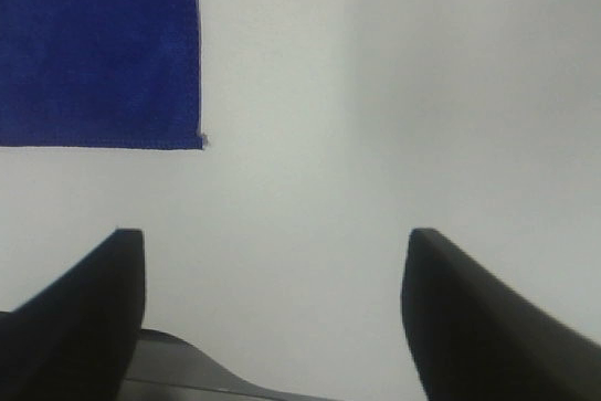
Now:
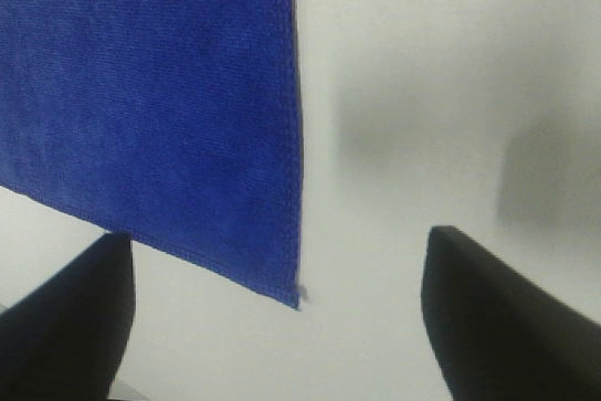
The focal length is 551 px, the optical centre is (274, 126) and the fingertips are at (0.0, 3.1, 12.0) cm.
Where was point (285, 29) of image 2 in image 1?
out of view
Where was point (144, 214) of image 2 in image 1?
[52, 118]
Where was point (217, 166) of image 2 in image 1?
[128, 52]
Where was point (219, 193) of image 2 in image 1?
[130, 75]
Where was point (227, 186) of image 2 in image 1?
[137, 66]
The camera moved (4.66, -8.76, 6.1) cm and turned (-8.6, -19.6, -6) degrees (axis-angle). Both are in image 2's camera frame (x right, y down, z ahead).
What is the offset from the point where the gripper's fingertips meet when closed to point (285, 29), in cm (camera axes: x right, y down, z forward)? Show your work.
In image 1: out of view, so can't triangulate
Estimated depth ~ 15.2 cm
Right of the camera = (x - centre x) * depth / focal length = (285 - 274) * 15.2 / 551 = 0.3 cm
Down from the camera = (y - centre y) * depth / focal length = (29 - 126) * 15.2 / 551 = -2.7 cm
Offset = (right, down, depth) - fingertips = (0.3, -2.7, 15.2) - (0.0, 3.1, 12.0) = (0.3, -5.8, 3.2) cm
Would the fingertips close on that exact spot? no
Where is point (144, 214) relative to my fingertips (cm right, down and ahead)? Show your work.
In image 1: (52, 118)
Lens distortion: small
Corrected for the turn = (52, 118) rotated by (8.6, 19.6, 6) degrees = (256, 25)
Shift in y = 25 - 214 = -189 px
Pixels from centre = 25 - 126 = -101 px
Depth = (focal length * move down - pixels from centre * move ahead) / shift = (551 * (-8.76) - (-101) * 6.1) / (-189) = (-4826.76 - (-616.1)) / (-189) = -4210.66 / (-189) = 22.3 cm
Right of the camera = (x - centre x) * depth / focal length = (144 - 274) * 22.3 / 551 = -5.3 cm
Down from the camera = (y - centre y) * depth / focal length = (214 - 126) * 22.3 / 551 = 3.6 cm
Offset = (right, down, depth) - fingertips = (-5.3, 3.6, 22.3) - (0.0, 3.1, 12.0) = (-5.3, 0.5, 10.3) cm
Would the fingertips close on that exact spot? no
